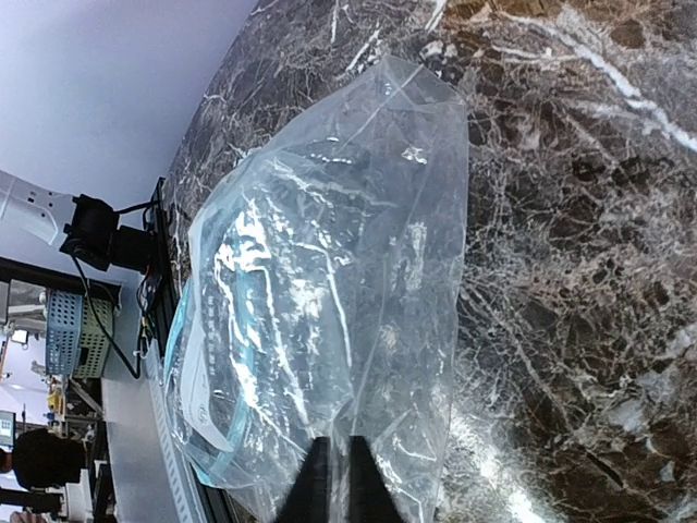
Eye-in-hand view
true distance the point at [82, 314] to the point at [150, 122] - 44.0 centimeters
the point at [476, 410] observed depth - 12.7 centimeters
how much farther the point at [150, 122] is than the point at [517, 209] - 46.3 centimeters
